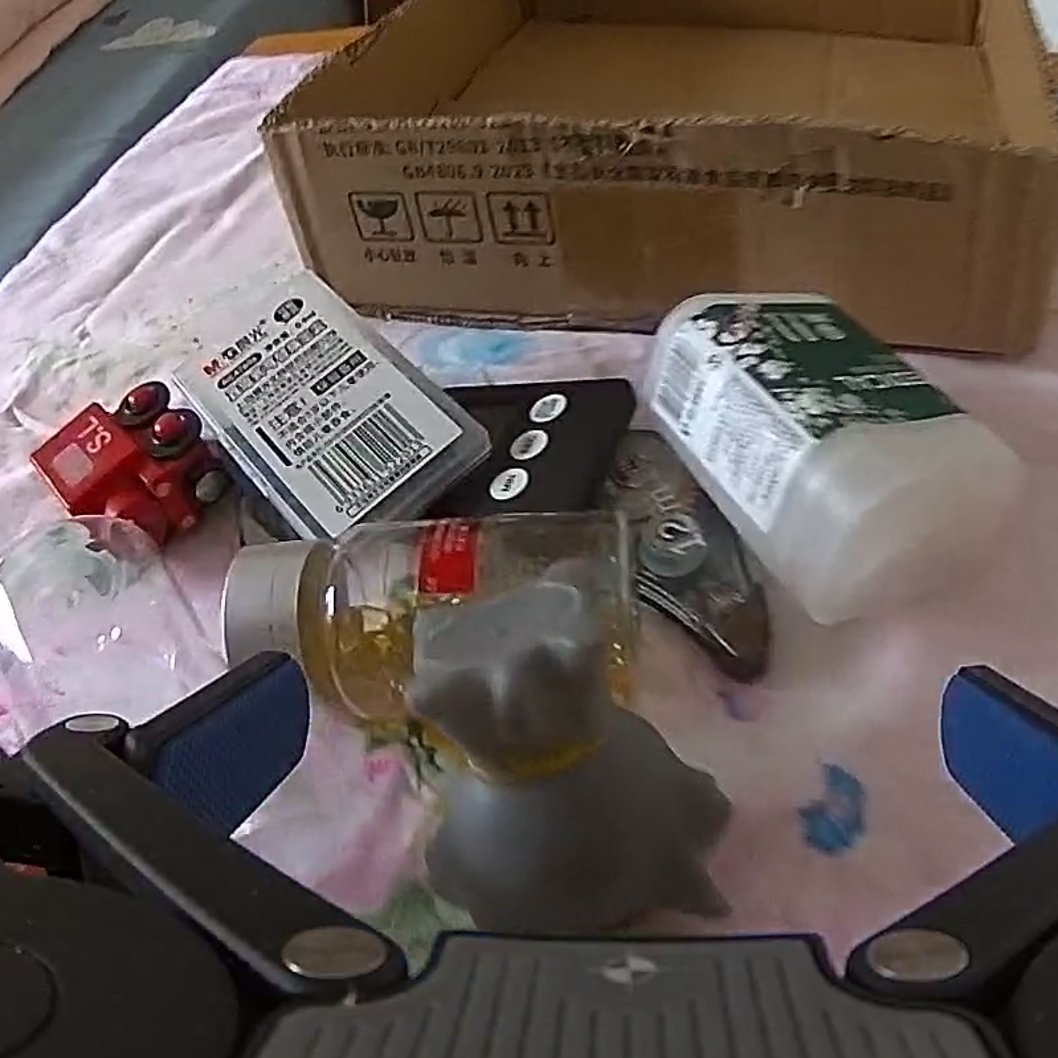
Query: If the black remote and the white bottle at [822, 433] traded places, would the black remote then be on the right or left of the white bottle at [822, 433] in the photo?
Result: right
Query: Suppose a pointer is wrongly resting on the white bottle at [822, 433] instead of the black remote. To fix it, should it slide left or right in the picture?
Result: left
